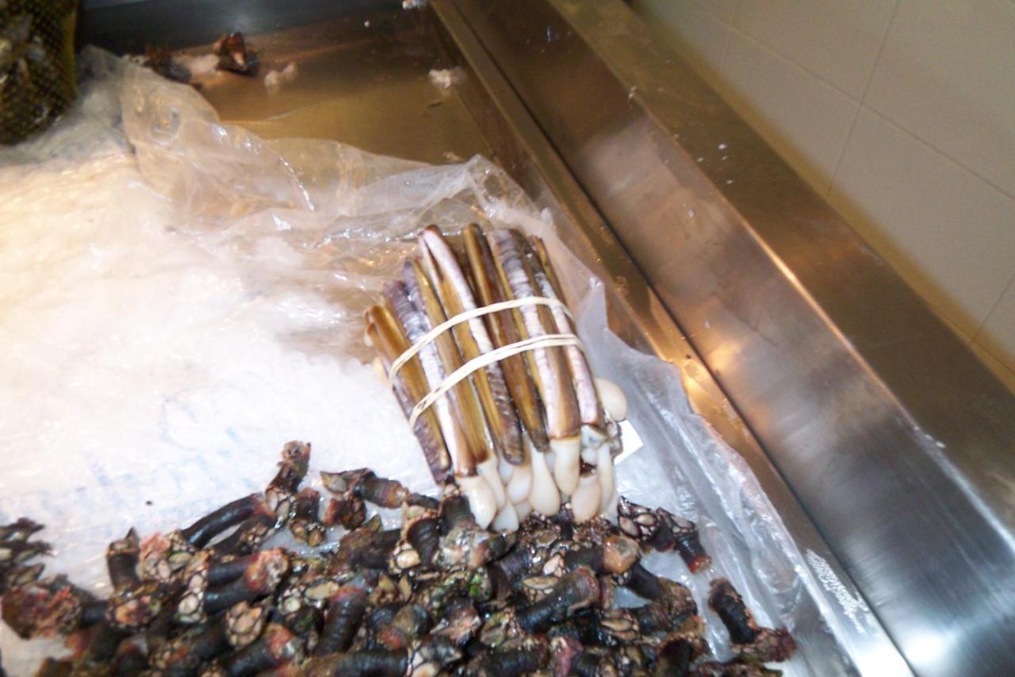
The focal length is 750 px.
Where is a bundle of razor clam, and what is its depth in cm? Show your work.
Location: (496, 377)
Opposite edges: (423, 231), (579, 521)
Apparent size = √((579 − 423)² + (521 − 231)²) = 329 px
True size ≈ 15.6 cm
Depth = focal length × true size / apparent size = 750 × 15.6 / 329 = 35.6 cm
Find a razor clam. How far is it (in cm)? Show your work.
Location: (583, 386)
Opposite edges: (540, 238), (615, 509)
Apparent size = √((615 − 540)² + (509 − 238)²) = 281 px
True size ≈ 13.3 cm
Depth = focal length × true size / apparent size = 750 × 13.3 / 281 = 35.5 cm
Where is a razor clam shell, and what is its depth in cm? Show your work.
Location: (474, 344)
Opposite edges: (430, 225), (518, 462)
Apparent size = √((518 − 430)² + (462 − 225)²) = 253 px
True size ≈ 11.9 cm
Depth = focal length × true size / apparent size = 750 × 11.9 / 253 = 35.3 cm
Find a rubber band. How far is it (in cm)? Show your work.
Location: (467, 318)
Opposite edges: (388, 369), (561, 300)
Apparent size = √((561 − 388)² + (369 − 300)²) = 186 px
True size ≈ 8.8 cm
Depth = focal length × true size / apparent size = 750 × 8.8 / 186 = 35.5 cm
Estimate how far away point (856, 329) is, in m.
0.321
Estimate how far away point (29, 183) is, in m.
0.510
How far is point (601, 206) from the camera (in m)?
0.490
